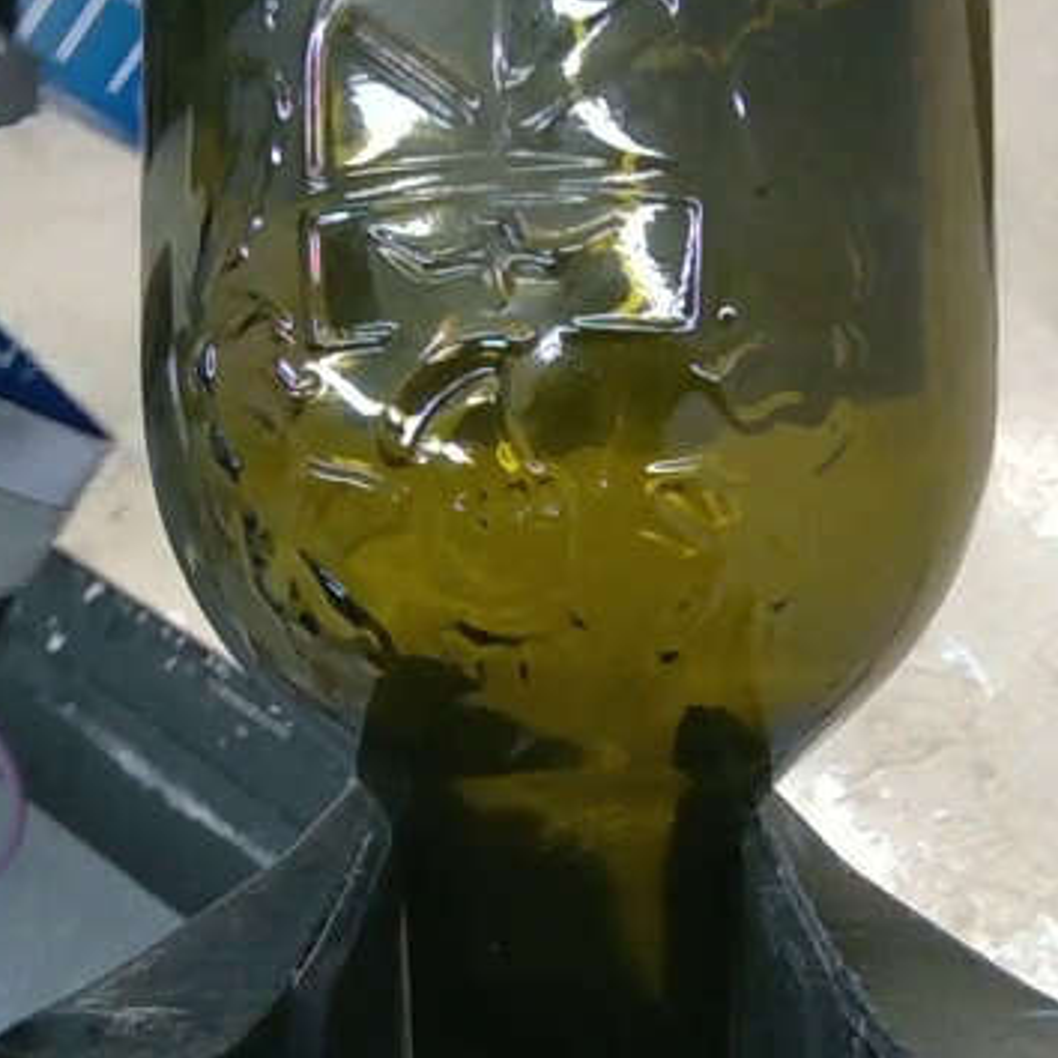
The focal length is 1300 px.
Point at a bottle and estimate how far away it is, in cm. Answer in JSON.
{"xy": [572, 336], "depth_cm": 9.6}
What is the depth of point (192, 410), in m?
0.11
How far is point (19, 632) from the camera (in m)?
0.62
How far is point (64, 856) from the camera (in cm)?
61.1
